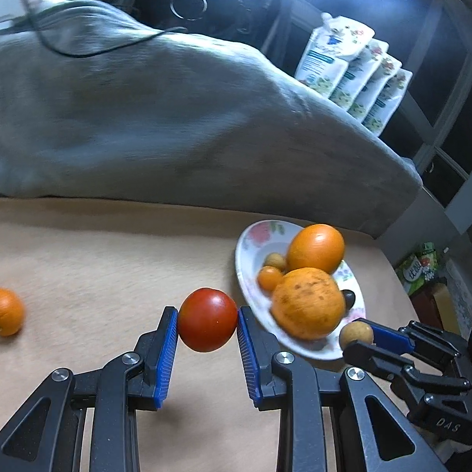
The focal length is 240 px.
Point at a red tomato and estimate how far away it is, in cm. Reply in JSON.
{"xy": [208, 319], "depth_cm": 10.6}
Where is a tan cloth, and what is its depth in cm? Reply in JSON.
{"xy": [89, 266], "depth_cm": 19.3}
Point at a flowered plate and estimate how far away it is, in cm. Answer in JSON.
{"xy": [253, 243], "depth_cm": 25.6}
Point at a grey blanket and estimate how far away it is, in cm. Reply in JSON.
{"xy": [134, 123], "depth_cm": 17.5}
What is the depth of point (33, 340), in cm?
13.6
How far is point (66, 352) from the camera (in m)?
0.14
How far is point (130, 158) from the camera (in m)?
0.19
